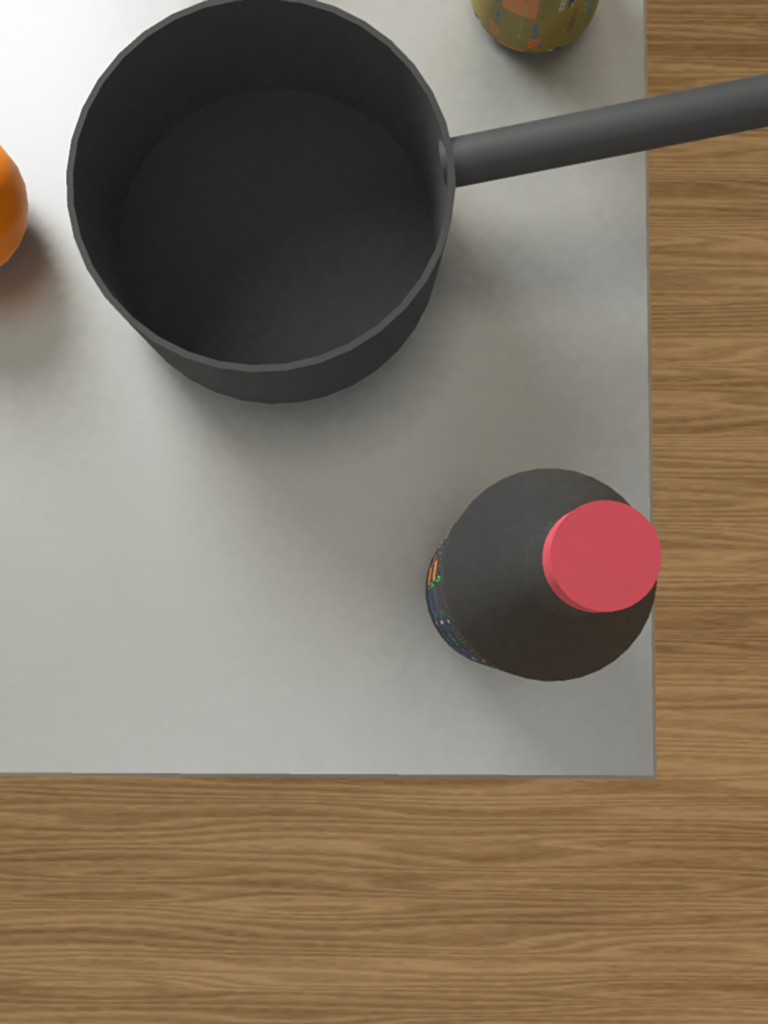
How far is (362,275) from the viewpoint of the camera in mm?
666

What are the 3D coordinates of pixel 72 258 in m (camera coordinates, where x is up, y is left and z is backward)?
(0.128, 0.158, -0.670)

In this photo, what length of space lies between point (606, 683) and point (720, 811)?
2.157 feet

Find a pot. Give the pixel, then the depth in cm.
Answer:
[305,187], 66.9 cm

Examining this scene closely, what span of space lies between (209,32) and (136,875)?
85.7 cm

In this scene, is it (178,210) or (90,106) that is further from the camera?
(178,210)

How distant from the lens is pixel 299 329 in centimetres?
66.3

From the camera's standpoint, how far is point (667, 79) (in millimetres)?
1308

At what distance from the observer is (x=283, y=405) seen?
66.4 cm

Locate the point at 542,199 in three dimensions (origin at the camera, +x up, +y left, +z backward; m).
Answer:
(0.159, -0.081, -0.674)

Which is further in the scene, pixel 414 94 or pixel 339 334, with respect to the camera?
pixel 339 334

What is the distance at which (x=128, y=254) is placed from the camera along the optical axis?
66.6cm

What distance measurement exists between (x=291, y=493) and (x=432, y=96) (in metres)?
0.202

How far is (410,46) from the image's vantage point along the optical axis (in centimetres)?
68.1

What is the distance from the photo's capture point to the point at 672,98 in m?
0.564

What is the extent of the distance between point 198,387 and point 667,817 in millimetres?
766

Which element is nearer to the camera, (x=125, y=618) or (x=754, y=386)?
(x=125, y=618)

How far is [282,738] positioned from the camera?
2.128ft
